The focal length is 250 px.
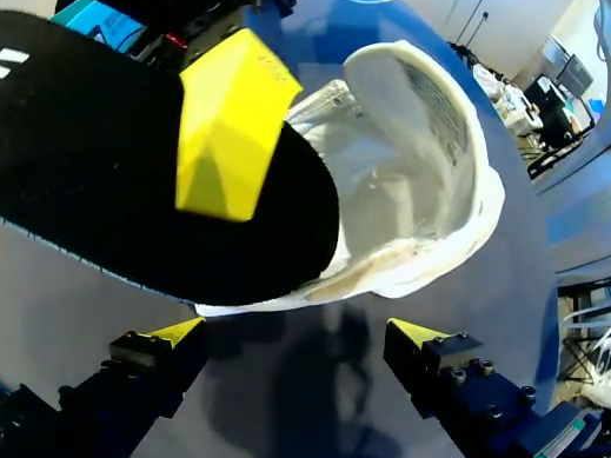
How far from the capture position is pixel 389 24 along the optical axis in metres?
0.351

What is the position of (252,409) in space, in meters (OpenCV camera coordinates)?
(-0.041, 0.144, 0.158)

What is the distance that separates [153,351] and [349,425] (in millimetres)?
183

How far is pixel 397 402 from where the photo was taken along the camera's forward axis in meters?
0.168

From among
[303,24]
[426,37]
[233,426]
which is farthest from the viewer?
[426,37]

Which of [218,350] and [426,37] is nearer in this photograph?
[218,350]

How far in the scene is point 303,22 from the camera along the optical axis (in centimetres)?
31.4

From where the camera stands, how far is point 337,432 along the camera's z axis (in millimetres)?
156

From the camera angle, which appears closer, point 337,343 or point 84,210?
point 84,210

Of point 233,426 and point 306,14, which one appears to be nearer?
point 233,426

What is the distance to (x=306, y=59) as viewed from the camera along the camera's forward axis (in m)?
0.277

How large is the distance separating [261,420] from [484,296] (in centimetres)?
24.1

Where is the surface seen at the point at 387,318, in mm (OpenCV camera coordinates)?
(69, 74, 191)

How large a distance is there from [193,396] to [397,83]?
243mm

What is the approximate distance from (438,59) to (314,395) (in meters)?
0.522

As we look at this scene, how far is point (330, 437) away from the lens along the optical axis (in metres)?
0.154

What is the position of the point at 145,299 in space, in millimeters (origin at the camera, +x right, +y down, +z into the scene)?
(-135, 60, 174)

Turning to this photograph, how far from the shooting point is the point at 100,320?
0.525 feet

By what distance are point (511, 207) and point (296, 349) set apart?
0.307 meters

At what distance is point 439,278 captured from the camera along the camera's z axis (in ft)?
0.671

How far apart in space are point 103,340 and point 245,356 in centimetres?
14.0

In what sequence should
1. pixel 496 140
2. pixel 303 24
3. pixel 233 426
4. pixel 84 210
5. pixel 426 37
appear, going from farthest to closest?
1. pixel 426 37
2. pixel 303 24
3. pixel 496 140
4. pixel 233 426
5. pixel 84 210

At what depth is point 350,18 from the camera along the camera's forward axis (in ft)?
1.111
